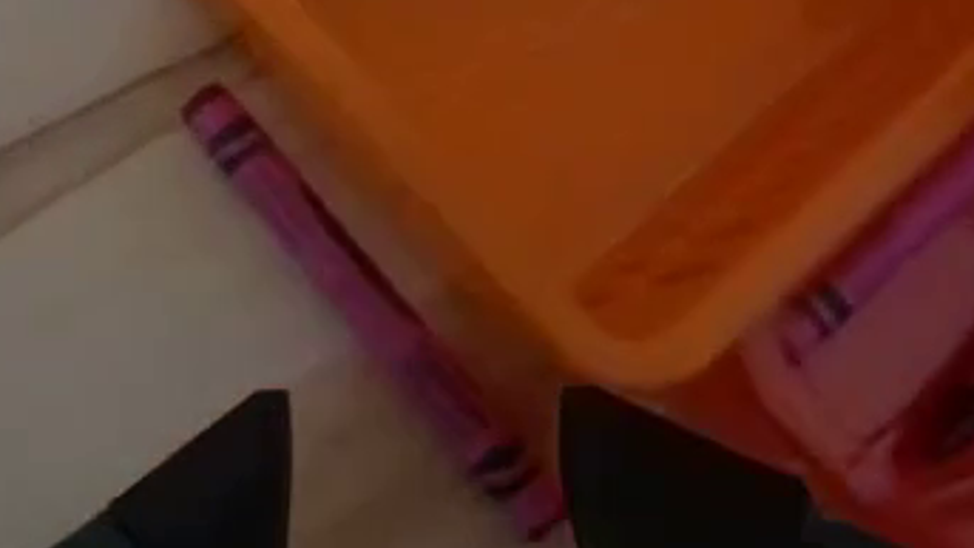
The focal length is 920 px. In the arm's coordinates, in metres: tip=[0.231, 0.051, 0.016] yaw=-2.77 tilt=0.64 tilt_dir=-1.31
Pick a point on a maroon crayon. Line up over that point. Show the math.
Maroon crayon: pixel (362, 316)
Going straight down, the gripper lands at: (408, 447)
Error right in the image ≈ -0.007 m
Error up in the image ≈ 0.019 m
Image right, in the arm's axes = (cos(yaw), sin(yaw)) = (cos(-2.77), sin(-2.77)) = (-0.932, -0.363)
Image up, in the arm's axes = (-sin(yaw), cos(yaw)) = (0.363, -0.932)
Move = error right × image right + error up × image up = -0.007 × (-0.932, -0.363) + 0.019 × (0.363, -0.932) = (0.013, -0.015) m
New position = tip + move = (0.231, 0.051) + (0.013, -0.015) = (0.244, 0.036) m
Distance to move = √(0.013² + (-0.015)²) = 0.01985 m
Already lined up (within 0.02 m)? 0.01985 < 0.02, so yes
